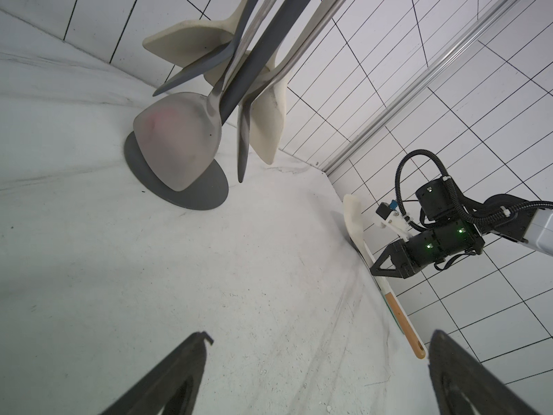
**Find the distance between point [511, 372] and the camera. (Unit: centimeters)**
The distance between the lens and point [511, 372] is 47.3 cm.

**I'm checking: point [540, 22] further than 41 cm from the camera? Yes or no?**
Yes.

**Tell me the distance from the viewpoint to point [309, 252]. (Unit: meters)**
Point [309, 252] appears at a camera distance of 0.456 m.

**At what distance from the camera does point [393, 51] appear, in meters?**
Measured from the camera, point [393, 51] is 0.584 m away.

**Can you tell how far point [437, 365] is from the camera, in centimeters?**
Relative to the camera, point [437, 365] sits at a depth of 7.7 cm.

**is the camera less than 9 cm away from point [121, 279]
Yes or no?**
No.

